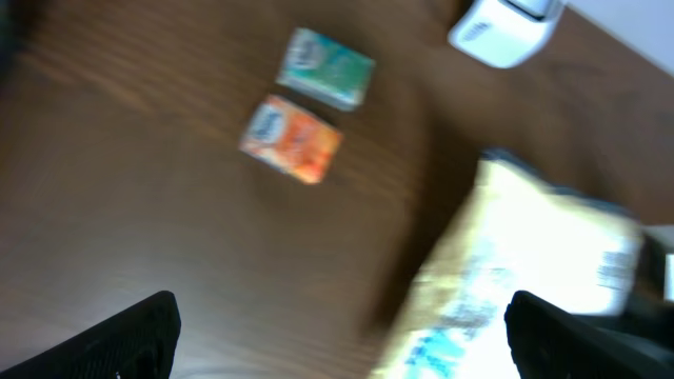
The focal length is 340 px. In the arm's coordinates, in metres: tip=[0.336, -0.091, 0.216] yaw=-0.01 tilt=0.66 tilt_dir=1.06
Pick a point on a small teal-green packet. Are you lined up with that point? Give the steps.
Small teal-green packet: pixel (326, 72)
Where the gripper would land, going straight down: (248, 254)
Error right in the picture ≈ 0.060 m
Error up in the picture ≈ 0.167 m
Picture right, in the arm's axes = (cos(yaw), sin(yaw)) = (cos(-0.01), sin(-0.01)) = (1.000, -0.010)
Picture up, in the arm's axes = (-sin(yaw), cos(yaw)) = (0.010, 1.000)
Move = error right × picture right + error up × picture up = 0.060 × (1.000, -0.010) + 0.167 × (0.010, 1.000) = (0.062, 0.166) m
Goal = tip + move = (0.336, -0.091) + (0.062, 0.166) = (0.398, 0.075) m
Distance to move = √(0.062² + 0.166²) = 0.177 m
Lined up (within 0.02 m)? 0.177 ≥ 0.02, so no
